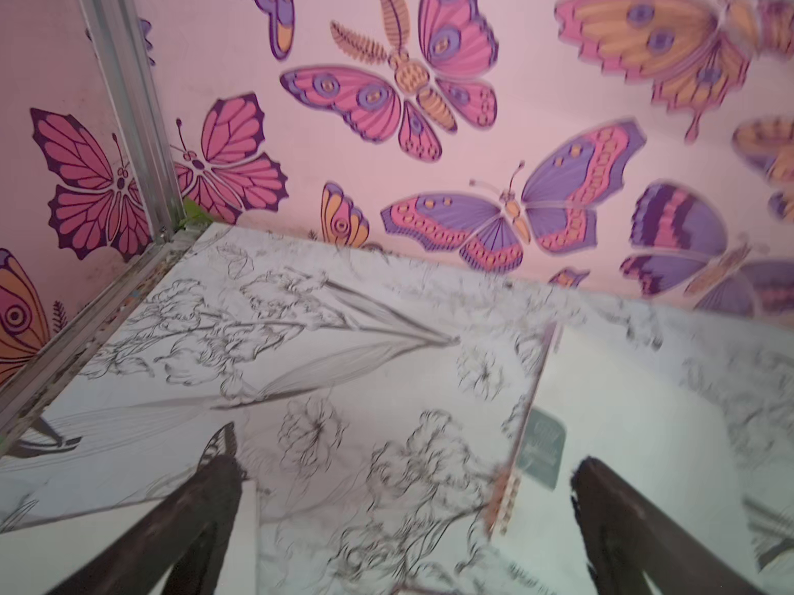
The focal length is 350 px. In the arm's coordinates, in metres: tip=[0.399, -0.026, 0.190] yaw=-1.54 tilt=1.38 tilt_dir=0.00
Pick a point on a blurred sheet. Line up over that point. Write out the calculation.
Blurred sheet: at (12, 565)
Going straight down, the gripper lands: below the picture
Offset right in the picture ≈ -0.197 m
Offset up in the picture ≈ 0.017 m
Picture right, in the arm's axes = (cos(yaw), sin(yaw)) = (cos(-1.54), sin(-1.54)) = (0.031, -1.000)
Picture up, in the arm's axes = (-sin(yaw), cos(yaw)) = (1.000, 0.031)
Move = offset right × picture right + offset up × picture up = -0.197 × (0.031, -1.000) + 0.017 × (1.000, 0.031) = (0.011, 0.198) m
Target = tip + move = (0.399, -0.026) + (0.011, 0.198) = (0.410, 0.172) m
Length of the move = √(0.011² + 0.198²) = 0.198 m
Lined up to begin with (within 0.02 m)? 0.198 ≥ 0.02, so no
